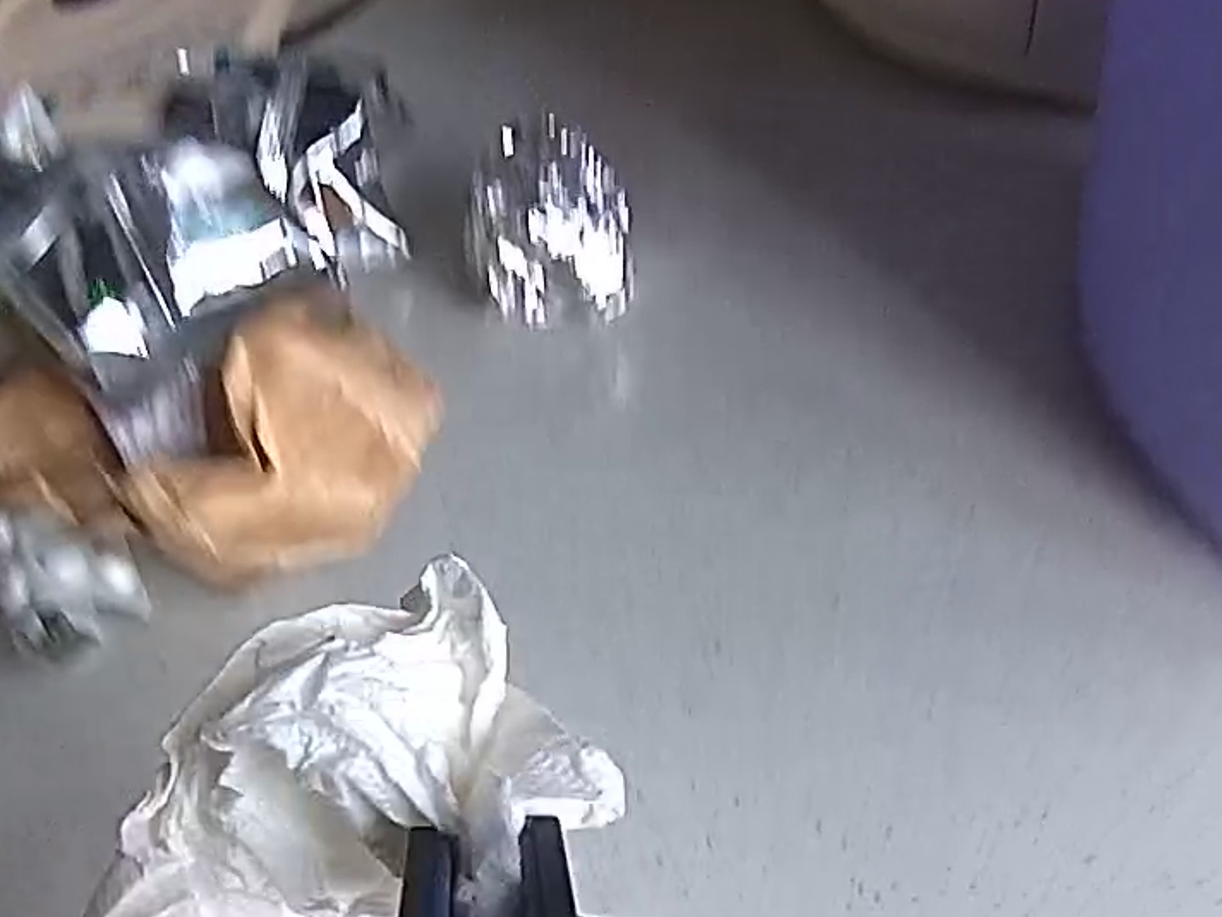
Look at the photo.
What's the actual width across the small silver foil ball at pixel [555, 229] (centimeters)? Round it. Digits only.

4

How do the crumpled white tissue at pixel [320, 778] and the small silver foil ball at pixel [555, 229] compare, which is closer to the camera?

crumpled white tissue

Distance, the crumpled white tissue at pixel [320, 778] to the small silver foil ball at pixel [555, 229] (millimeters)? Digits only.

147

